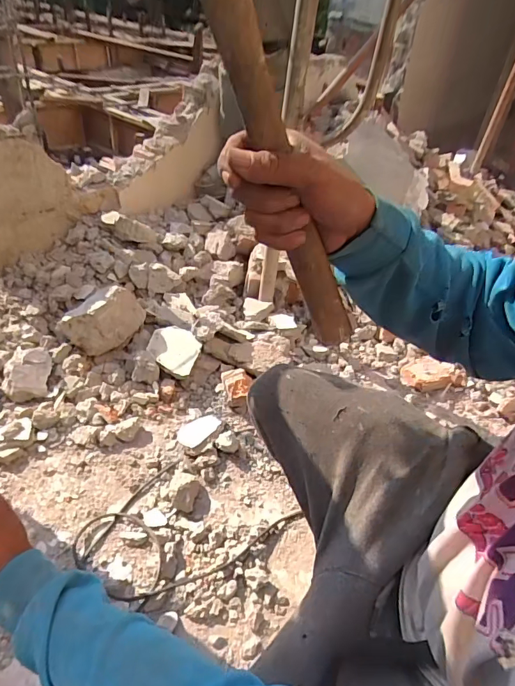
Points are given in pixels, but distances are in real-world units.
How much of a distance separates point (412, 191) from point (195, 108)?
822 millimetres

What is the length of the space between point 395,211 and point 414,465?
34.3 cm

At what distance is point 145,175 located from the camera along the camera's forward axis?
1.396 m

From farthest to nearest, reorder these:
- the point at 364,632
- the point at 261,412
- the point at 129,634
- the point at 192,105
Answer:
the point at 192,105 → the point at 261,412 → the point at 364,632 → the point at 129,634

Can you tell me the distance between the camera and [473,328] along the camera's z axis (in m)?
0.411

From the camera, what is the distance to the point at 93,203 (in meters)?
1.322

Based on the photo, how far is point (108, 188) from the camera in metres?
1.353

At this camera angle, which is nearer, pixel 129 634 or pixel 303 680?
pixel 129 634

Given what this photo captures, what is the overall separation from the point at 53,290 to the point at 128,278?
0.199 meters

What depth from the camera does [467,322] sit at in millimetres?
409

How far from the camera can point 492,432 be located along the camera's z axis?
3.507 feet

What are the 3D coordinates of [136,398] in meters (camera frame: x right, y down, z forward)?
(-0.285, 0.132, 0.996)

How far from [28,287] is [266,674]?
1103 millimetres

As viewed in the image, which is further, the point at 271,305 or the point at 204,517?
the point at 271,305

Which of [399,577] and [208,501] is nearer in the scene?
[399,577]

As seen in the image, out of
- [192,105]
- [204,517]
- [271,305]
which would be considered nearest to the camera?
[204,517]

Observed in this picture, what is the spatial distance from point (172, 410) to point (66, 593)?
2.140 feet

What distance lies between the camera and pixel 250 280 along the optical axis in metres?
1.259

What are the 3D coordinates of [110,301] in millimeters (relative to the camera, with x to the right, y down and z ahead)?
(-356, -101, 1021)

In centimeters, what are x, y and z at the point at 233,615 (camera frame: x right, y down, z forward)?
(-3.9, 44.5, 69.0)

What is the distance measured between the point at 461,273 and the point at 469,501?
0.219 meters

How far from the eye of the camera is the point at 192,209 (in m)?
1.477

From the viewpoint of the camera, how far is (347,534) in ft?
1.675
